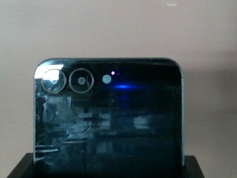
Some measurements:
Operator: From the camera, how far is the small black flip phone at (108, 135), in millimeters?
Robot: 144
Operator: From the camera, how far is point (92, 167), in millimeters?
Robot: 145
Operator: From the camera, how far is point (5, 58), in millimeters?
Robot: 368
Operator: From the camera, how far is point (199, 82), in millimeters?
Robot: 388
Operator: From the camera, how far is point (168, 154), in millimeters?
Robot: 144
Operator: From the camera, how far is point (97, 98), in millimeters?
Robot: 143
